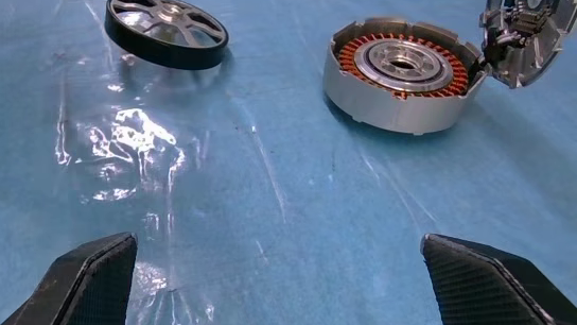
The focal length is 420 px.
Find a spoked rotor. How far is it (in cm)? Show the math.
Pixel: (164, 30)
Endpoints: (105, 11), (224, 51)
Apparent size = √((224 - 105)² + (51 - 11)²) = 126 px
Actual size ≈ 7.8 cm
Distance from the camera = focal length · actual size / apparent size = 420 · 7.8 / 126 = 26.0 cm
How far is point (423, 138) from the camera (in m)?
0.251
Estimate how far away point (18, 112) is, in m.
0.254
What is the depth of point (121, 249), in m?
0.090
